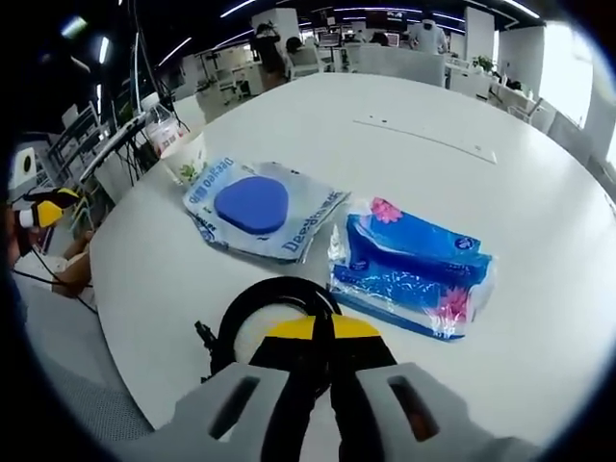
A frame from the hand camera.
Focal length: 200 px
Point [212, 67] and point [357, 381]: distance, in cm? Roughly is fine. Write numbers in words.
five hundred forty-eight centimetres
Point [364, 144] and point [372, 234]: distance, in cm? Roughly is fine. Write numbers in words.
twenty centimetres
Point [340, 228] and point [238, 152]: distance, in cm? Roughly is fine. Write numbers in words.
twenty-seven centimetres
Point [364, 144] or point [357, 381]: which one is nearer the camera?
point [357, 381]
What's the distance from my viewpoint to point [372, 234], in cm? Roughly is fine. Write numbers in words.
sixteen centimetres
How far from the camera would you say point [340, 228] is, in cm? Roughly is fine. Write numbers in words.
seventeen centimetres
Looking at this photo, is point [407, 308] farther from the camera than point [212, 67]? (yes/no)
no
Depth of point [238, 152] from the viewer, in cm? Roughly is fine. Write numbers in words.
thirty-four centimetres
